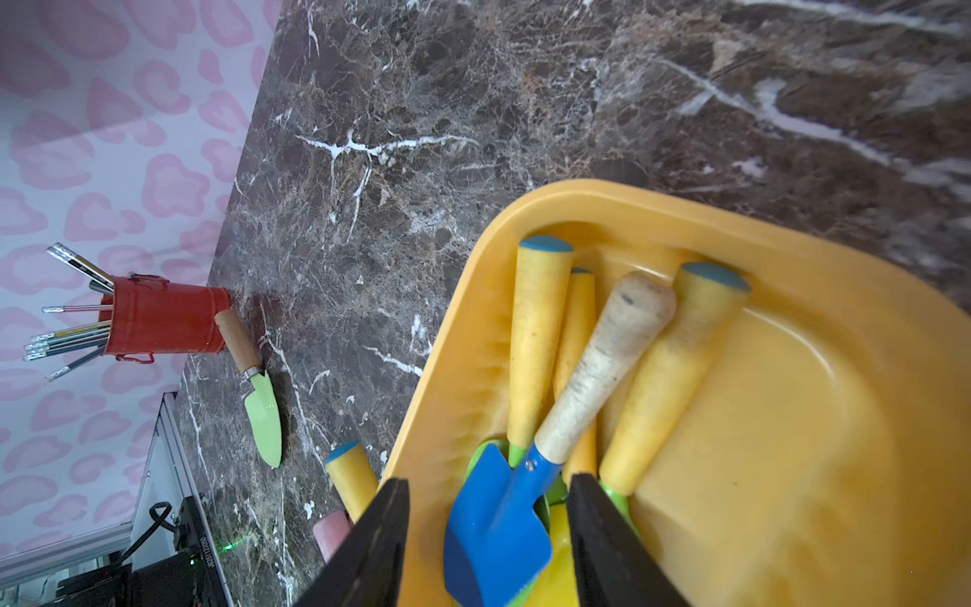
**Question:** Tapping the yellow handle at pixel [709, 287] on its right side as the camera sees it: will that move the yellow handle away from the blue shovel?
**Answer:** no

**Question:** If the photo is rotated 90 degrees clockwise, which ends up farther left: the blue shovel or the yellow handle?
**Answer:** the blue shovel

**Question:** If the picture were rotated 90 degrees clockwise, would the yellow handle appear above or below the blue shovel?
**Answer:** below

